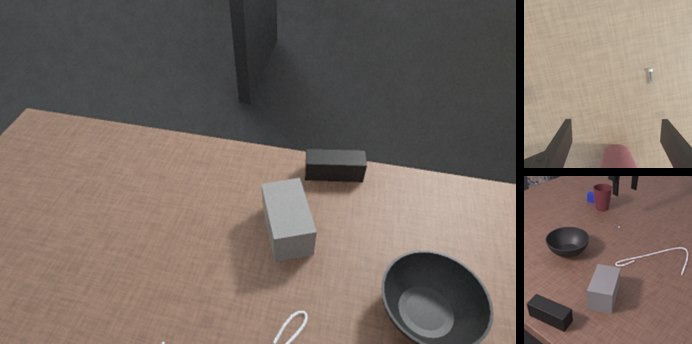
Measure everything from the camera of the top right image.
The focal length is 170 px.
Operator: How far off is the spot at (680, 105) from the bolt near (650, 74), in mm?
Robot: about 65 mm
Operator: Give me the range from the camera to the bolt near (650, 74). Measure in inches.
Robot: about 8.9 in
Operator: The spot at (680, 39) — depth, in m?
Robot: about 0.220 m
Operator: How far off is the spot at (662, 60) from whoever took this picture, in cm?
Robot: about 22.6 cm
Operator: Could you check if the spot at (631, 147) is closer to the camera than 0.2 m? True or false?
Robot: false
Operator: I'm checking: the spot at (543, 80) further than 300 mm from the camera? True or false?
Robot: false
